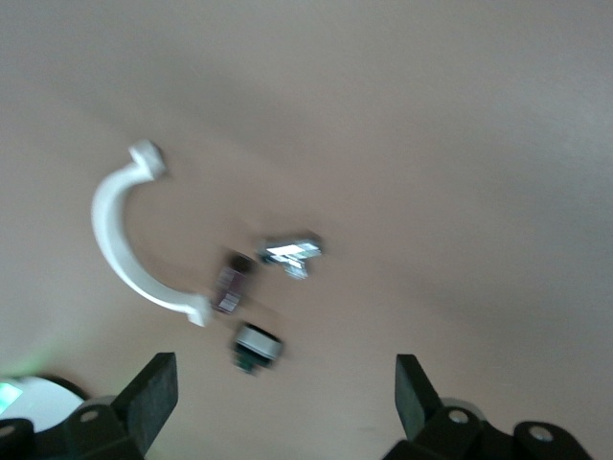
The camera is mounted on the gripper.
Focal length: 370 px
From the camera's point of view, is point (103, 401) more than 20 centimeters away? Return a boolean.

false

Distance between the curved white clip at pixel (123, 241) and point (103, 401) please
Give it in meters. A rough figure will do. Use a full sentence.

The curved white clip at pixel (123, 241) and point (103, 401) are 0.33 meters apart.

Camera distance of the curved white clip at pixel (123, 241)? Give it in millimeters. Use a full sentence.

Looking through the camera, the curved white clip at pixel (123, 241) is about 413 millimeters away.

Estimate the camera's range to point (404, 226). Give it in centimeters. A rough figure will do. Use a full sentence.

The depth of point (404, 226) is 33 centimeters.

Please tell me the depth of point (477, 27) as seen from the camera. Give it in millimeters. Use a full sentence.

The estimated depth of point (477, 27) from the camera is 255 millimeters.

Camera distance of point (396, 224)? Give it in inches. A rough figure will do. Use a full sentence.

Measured from the camera, point (396, 224) is 13 inches away.

